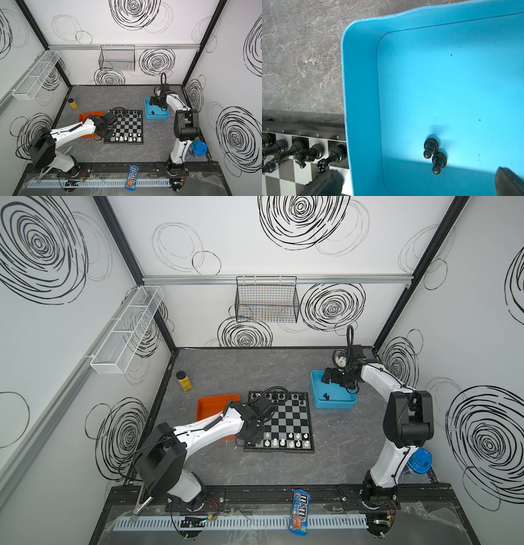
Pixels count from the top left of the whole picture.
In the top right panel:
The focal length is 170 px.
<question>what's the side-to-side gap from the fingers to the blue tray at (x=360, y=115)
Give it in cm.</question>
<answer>Maybe 5.3 cm to the left.</answer>
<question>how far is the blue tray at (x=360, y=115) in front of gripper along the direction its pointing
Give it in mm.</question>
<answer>Roughly 69 mm ahead of the tips.</answer>
